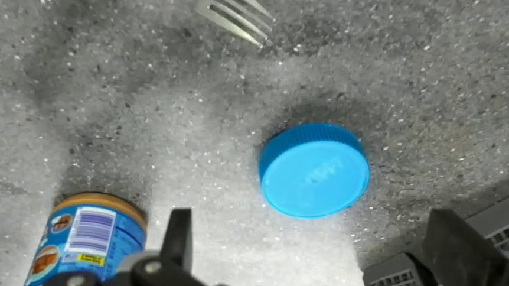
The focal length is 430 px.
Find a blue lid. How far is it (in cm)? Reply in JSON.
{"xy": [313, 162], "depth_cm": 27.0}
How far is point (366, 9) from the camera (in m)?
0.225
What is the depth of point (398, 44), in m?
0.239
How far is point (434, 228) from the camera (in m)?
0.153
